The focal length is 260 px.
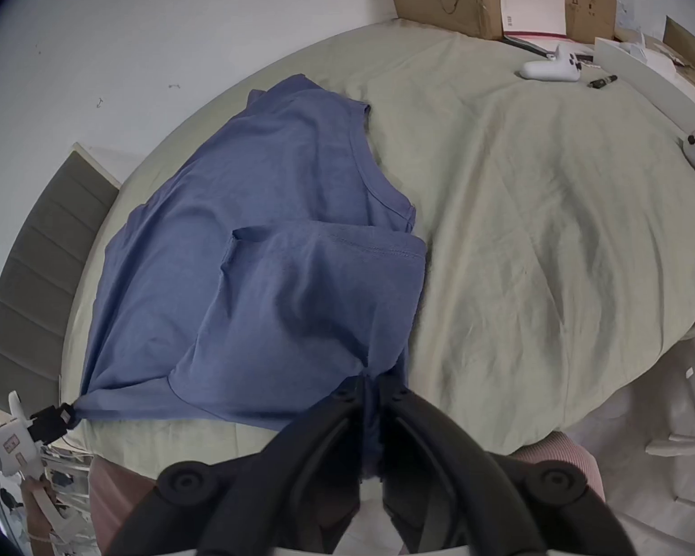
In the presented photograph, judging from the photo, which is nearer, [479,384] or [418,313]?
[479,384]

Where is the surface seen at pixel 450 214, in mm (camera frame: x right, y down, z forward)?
(74, -46, 170)

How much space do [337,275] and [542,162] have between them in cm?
19.9

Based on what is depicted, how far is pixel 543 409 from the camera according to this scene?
0.099 meters

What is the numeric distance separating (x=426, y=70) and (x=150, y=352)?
1.724 ft

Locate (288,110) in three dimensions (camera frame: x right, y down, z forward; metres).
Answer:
(-0.092, -0.249, 0.322)

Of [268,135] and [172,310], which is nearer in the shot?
[172,310]

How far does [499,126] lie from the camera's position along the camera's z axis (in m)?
0.193

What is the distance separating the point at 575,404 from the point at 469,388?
2.67 inches

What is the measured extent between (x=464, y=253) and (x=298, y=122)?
0.284m

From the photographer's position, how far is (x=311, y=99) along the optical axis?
31.3cm

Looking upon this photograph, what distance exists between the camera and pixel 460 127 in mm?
208

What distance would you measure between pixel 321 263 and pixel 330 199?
8.7cm

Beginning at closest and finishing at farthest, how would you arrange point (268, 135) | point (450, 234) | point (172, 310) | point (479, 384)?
point (479, 384) → point (450, 234) → point (172, 310) → point (268, 135)

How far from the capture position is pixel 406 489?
66mm

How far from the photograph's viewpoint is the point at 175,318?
9.35 inches

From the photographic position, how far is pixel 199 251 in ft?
0.869

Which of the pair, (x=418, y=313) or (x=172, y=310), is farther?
(x=172, y=310)

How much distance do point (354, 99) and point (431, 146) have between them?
153mm

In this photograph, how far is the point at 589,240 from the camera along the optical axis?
0.124m

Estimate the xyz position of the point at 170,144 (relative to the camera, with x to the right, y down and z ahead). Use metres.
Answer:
(-0.619, -0.450, 0.666)

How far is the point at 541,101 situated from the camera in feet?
0.629

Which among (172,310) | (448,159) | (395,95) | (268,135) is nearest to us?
(448,159)
